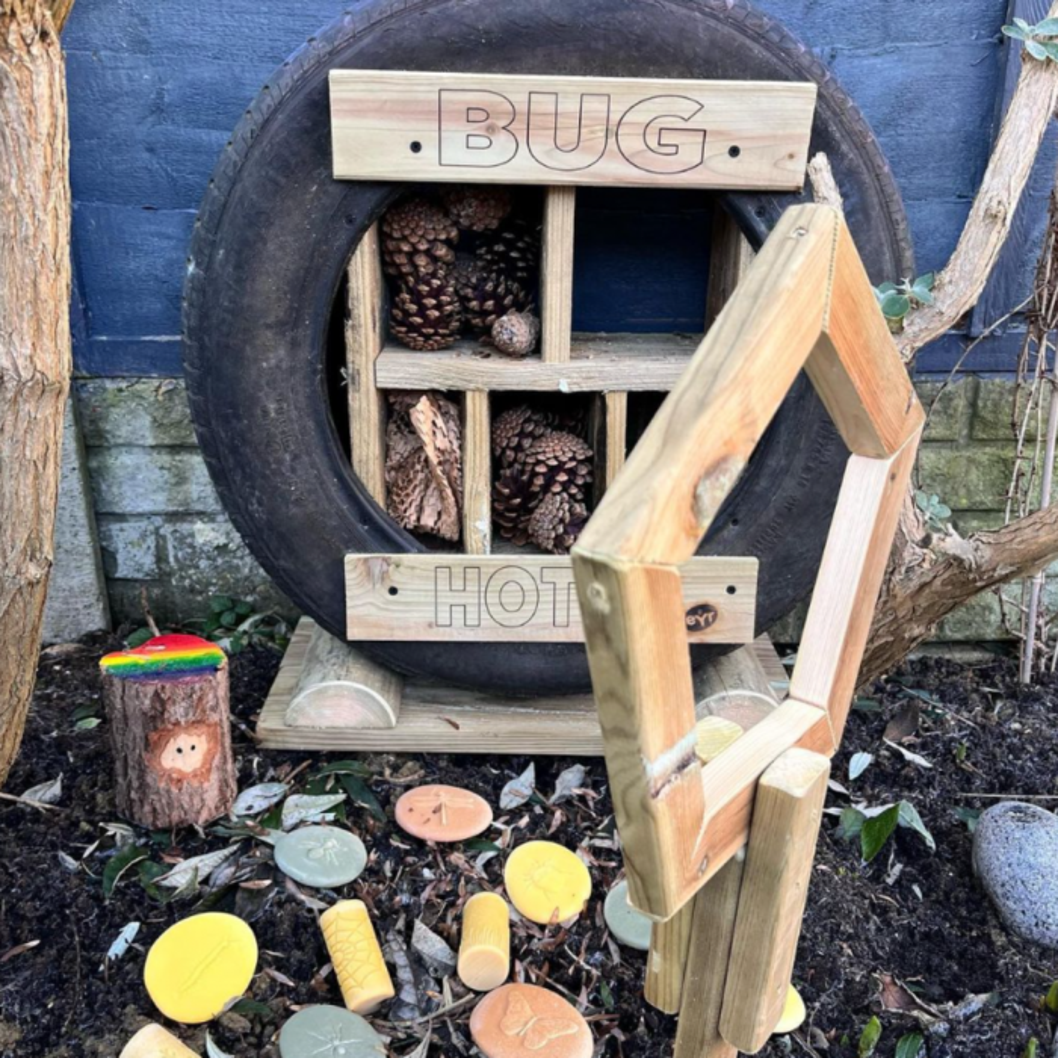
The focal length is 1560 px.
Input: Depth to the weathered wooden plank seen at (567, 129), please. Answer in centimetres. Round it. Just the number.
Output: 118
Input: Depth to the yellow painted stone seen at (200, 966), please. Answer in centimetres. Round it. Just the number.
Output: 107
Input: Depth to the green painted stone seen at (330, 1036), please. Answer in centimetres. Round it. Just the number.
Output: 103
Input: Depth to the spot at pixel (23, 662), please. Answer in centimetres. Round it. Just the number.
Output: 115
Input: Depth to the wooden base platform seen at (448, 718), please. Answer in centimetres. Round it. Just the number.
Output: 131
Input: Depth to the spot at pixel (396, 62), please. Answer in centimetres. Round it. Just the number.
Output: 117
